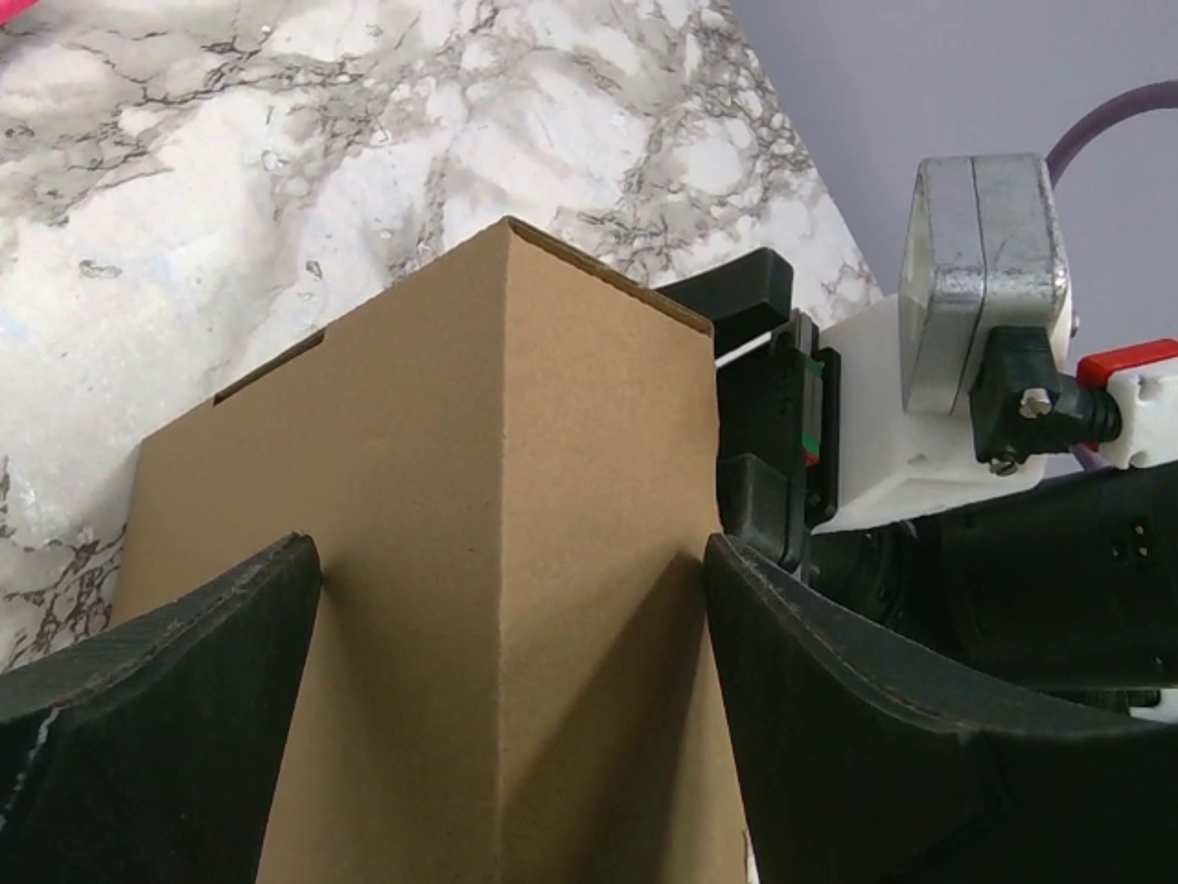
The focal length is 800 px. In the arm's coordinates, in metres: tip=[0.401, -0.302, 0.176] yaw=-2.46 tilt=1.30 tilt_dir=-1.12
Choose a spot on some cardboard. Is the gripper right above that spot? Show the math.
Cardboard: pixel (477, 437)
Where the gripper would land: (213, 630)
Gap right in the picture ≈ -0.021 m (as if seen from straight overhead; perspective puts the point's pixel right of the landing spot)
Gap up in the picture ≈ 0.012 m
Picture right, in the arm's axes = (cos(yaw), sin(yaw)) = (cos(-2.46), sin(-2.46)) = (-0.777, -0.630)
Picture up, in the arm's axes = (-sin(yaw), cos(yaw)) = (0.630, -0.777)
Move = gap right × picture right + gap up × picture up = -0.021 × (-0.777, -0.630) + 0.012 × (0.630, -0.777) = (0.024, 0.004) m
Goal = tip + move = (0.401, -0.302) + (0.024, 0.004) = (0.425, -0.298) m
Length of the move = √(0.024² + 0.004²) = 0.024 m
Lined up (within 0.02 m)? 0.024 ≥ 0.02, so no
